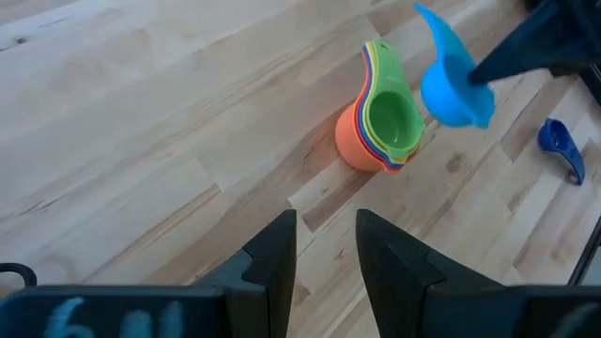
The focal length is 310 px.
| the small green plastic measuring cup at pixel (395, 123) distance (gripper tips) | 24.6 cm |
